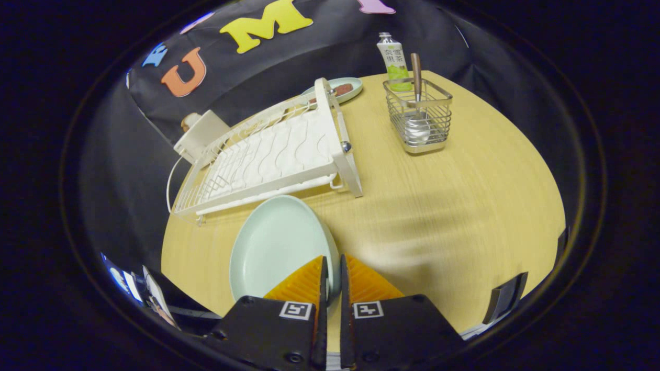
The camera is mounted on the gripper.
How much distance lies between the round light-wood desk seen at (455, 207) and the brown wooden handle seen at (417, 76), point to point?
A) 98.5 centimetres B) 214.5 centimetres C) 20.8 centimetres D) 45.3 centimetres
C)
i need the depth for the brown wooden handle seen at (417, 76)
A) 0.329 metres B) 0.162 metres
B)
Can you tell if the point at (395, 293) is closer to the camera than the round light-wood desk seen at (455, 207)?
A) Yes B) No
A)
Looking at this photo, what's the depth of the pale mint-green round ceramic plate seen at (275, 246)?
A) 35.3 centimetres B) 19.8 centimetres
B)
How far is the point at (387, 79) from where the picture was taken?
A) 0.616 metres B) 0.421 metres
B)
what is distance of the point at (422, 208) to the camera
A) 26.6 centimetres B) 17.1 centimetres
B)
